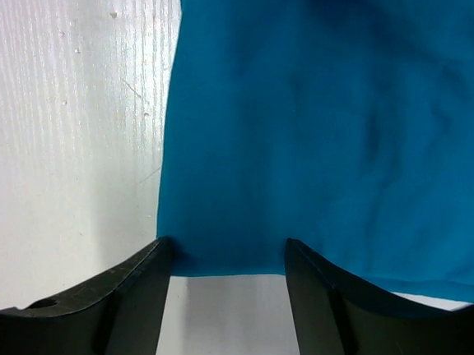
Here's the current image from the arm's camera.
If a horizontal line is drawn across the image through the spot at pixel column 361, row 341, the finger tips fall above it.
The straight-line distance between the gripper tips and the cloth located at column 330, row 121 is 74 mm.
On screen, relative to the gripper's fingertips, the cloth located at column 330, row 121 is higher.
